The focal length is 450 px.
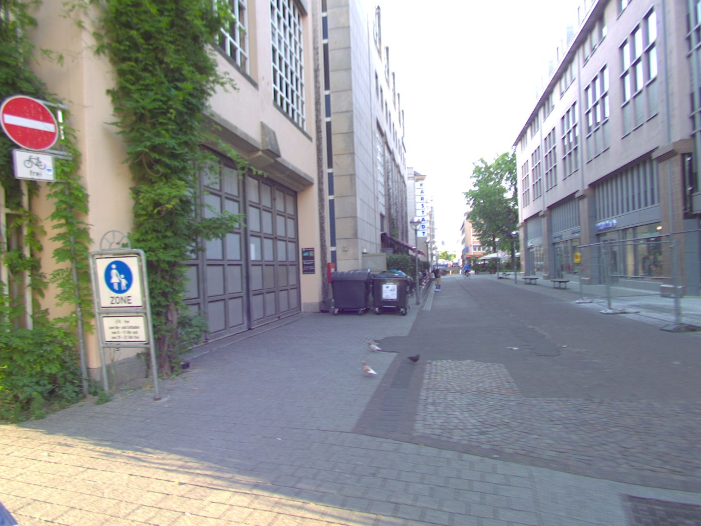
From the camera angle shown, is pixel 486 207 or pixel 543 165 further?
pixel 486 207

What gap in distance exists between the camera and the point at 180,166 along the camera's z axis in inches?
253

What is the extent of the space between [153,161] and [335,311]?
915 centimetres

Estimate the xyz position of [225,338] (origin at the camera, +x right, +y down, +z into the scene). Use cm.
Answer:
(-285, 168, 1016)

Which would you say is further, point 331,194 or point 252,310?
point 331,194

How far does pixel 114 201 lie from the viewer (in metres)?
5.82

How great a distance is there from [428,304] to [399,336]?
31.9ft

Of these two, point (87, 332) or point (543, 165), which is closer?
point (87, 332)

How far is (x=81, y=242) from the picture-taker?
539cm

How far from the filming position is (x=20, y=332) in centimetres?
500

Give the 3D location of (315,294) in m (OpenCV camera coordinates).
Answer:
(-1.24, 1.06, 15.79)

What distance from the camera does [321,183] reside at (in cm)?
1633

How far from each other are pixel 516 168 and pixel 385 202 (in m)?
27.5

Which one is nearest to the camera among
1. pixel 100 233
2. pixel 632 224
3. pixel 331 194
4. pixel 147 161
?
pixel 100 233

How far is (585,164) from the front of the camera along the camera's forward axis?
26997 mm

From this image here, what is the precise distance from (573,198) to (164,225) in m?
30.3

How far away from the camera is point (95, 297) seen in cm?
504

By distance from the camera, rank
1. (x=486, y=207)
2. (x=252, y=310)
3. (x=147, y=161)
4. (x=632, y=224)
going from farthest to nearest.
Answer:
(x=486, y=207) → (x=632, y=224) → (x=252, y=310) → (x=147, y=161)

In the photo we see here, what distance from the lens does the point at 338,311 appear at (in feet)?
49.0

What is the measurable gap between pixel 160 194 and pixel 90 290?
1.48 meters

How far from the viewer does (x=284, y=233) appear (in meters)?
14.6

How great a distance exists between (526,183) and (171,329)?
144ft

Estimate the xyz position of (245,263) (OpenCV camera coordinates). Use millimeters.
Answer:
(-2714, 14, 11546)
